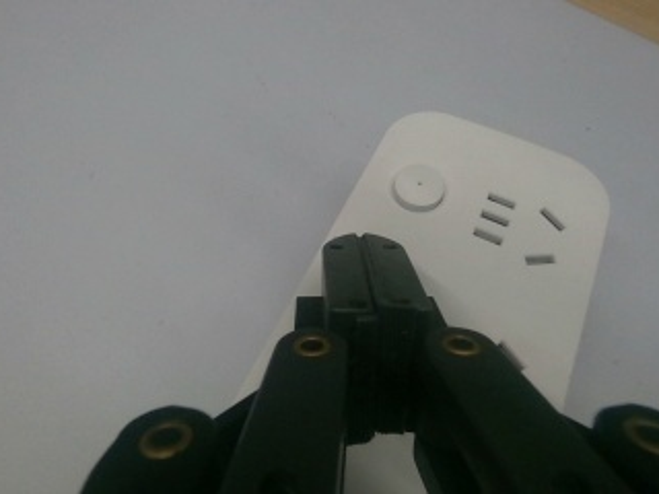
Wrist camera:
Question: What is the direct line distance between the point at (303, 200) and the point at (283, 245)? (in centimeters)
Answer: 2.0 cm

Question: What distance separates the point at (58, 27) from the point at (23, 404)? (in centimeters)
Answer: 17.0 cm

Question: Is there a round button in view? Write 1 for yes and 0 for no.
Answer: 1

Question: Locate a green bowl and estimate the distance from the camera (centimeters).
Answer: Not in this picture

